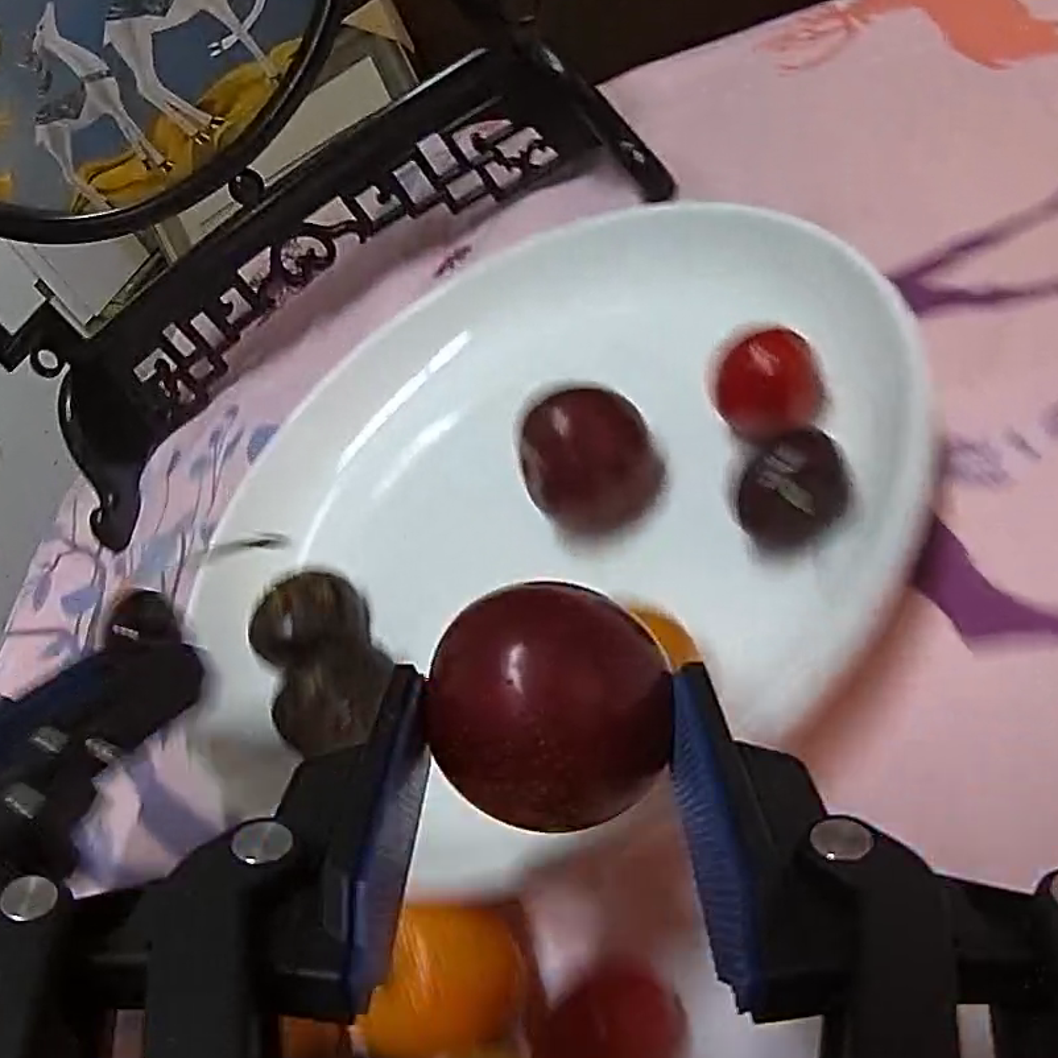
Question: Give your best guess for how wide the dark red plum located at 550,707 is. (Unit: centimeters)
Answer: The width across the dark red plum located at 550,707 works out to 3.6 centimeters.

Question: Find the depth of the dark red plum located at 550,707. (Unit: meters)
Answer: The dark red plum located at 550,707 sits 0.106 meters from the camera.

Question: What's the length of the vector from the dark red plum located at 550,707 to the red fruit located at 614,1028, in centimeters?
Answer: A straight line from the dark red plum located at 550,707 to the red fruit located at 614,1028 would be 8.0 centimeters long.

